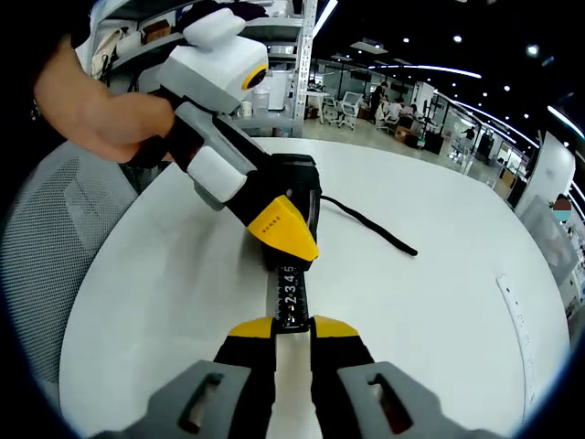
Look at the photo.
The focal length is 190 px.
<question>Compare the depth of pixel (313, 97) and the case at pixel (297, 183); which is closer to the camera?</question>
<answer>case at pixel (297, 183)</answer>
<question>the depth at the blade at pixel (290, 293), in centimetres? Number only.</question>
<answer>14.1</answer>
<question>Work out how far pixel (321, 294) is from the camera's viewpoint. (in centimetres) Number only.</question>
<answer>15.9</answer>
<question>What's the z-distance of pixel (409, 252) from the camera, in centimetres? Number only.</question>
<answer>19.8</answer>
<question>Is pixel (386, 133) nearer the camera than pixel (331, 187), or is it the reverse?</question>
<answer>pixel (331, 187)</answer>
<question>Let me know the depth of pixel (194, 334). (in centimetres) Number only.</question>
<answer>11.8</answer>
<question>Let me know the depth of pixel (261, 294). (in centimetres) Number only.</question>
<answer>15.4</answer>
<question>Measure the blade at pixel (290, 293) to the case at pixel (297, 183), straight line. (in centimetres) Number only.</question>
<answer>8.3</answer>
